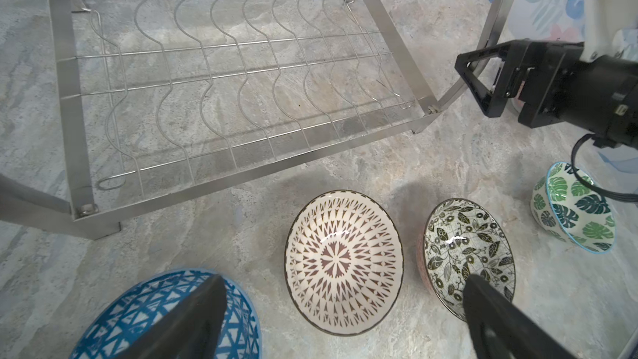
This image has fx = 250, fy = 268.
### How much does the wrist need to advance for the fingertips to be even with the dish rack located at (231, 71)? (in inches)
11.0 in.

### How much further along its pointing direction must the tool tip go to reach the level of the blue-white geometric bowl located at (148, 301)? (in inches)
2.4 in.

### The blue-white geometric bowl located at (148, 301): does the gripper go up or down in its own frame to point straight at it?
Down.

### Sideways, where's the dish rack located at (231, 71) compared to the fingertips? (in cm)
Left 15.1 cm.

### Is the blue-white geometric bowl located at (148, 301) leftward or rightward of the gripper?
Left.

